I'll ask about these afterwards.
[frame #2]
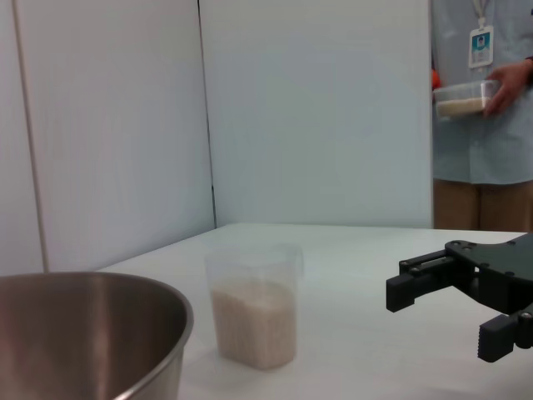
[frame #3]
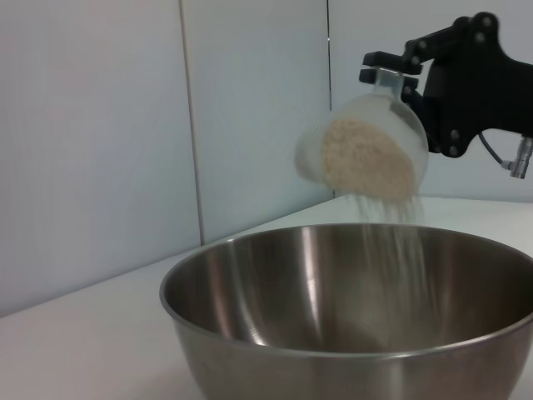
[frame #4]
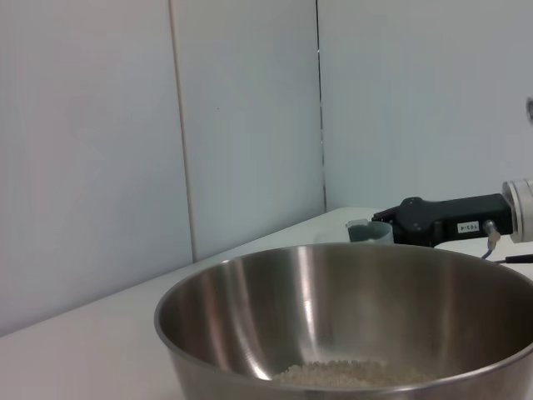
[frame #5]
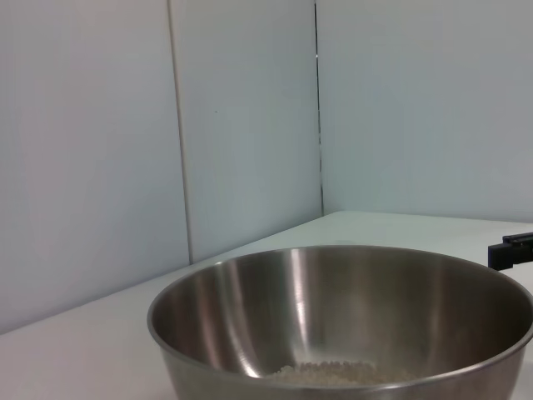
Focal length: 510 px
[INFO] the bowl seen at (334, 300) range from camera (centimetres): 40.2
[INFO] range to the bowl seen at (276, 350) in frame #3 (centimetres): 21.2
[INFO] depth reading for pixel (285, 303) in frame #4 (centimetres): 39.3
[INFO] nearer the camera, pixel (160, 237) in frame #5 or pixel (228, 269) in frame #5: pixel (228, 269) in frame #5
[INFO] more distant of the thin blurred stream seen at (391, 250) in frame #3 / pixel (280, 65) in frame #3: pixel (280, 65) in frame #3
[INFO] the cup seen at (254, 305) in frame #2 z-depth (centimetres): 34.8
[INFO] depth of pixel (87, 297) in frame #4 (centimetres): 57.6
